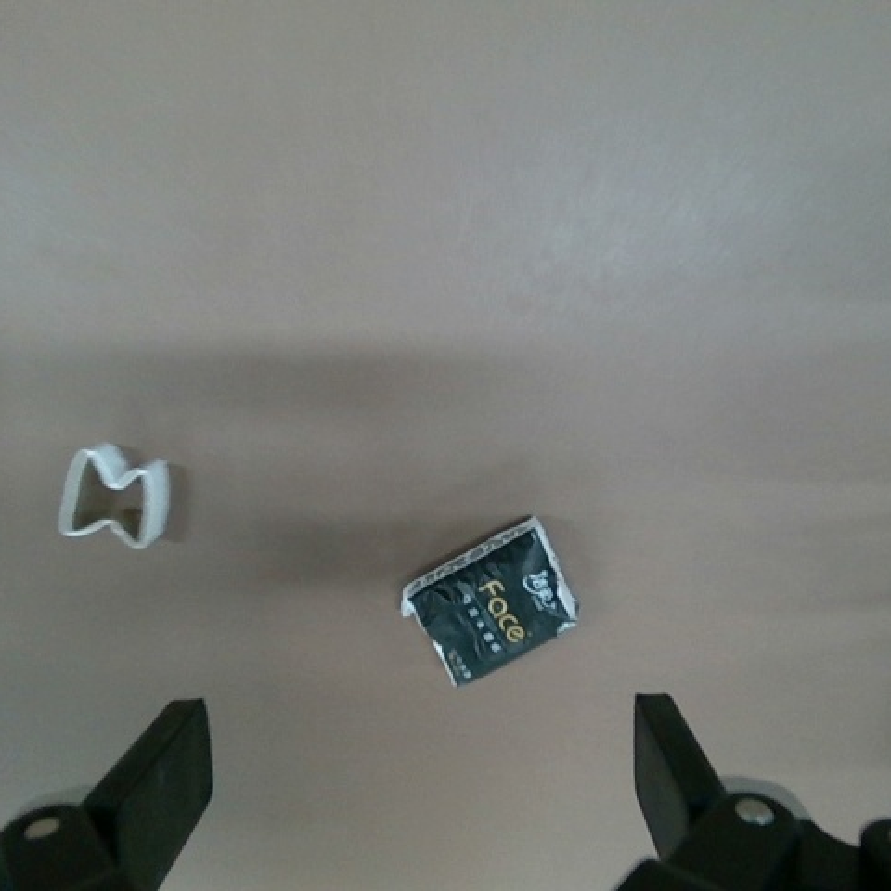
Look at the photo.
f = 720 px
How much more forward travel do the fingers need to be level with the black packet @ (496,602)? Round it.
About 0.17 metres along the axis.
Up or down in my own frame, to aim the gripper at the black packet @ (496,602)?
The gripper should go down.
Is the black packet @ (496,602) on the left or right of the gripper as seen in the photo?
It's right for the black packet @ (496,602).
